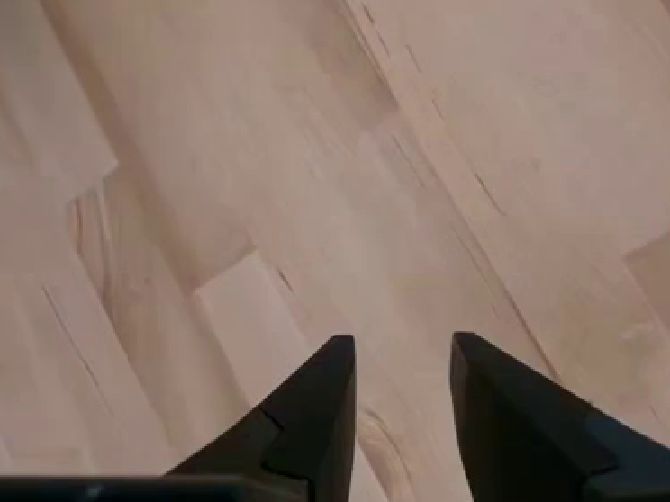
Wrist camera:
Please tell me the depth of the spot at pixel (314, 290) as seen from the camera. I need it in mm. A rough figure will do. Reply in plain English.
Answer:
The camera is 273 mm from the spot at pixel (314, 290).
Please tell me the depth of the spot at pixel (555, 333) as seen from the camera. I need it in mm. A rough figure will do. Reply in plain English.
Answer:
The camera is 239 mm from the spot at pixel (555, 333).
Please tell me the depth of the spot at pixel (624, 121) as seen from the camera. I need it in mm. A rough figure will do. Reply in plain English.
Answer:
The camera is 232 mm from the spot at pixel (624, 121).
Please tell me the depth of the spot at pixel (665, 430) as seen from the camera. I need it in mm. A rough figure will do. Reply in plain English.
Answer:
The camera is 225 mm from the spot at pixel (665, 430).
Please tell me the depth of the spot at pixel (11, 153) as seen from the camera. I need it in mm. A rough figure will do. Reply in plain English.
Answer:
The camera is 334 mm from the spot at pixel (11, 153).
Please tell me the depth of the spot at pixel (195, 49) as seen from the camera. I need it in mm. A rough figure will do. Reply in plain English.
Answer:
The camera is 296 mm from the spot at pixel (195, 49).
